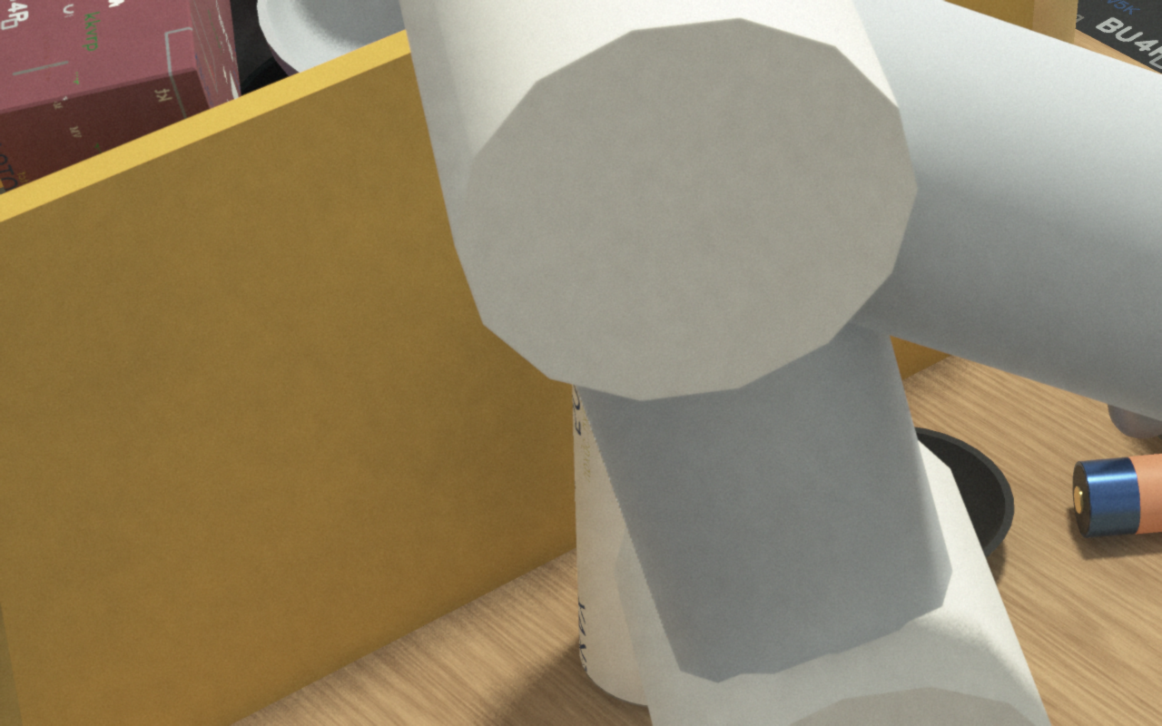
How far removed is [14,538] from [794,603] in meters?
0.265

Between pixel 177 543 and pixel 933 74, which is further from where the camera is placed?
pixel 177 543

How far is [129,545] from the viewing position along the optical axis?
942 millimetres

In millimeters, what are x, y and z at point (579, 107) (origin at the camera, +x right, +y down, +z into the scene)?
(0, -51, 636)

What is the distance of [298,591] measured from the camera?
99.7 cm

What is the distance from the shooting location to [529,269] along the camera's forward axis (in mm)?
659

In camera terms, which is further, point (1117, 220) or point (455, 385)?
point (455, 385)

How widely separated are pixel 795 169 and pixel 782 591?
0.135m

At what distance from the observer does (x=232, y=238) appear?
35.60 inches

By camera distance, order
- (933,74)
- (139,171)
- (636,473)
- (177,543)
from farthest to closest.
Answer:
(177,543) > (139,171) > (636,473) > (933,74)

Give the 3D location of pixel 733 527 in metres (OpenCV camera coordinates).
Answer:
(0.035, 0.038, 0.737)

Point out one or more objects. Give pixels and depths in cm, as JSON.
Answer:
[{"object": "battery", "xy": [1118, 495], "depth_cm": 105.4}]

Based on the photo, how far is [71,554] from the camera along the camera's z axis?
92.9 cm

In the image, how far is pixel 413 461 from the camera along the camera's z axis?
1000 mm

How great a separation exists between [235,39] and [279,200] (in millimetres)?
170

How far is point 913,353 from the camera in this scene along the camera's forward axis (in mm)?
1133

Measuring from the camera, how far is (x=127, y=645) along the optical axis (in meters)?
0.963

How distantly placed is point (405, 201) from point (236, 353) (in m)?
0.067
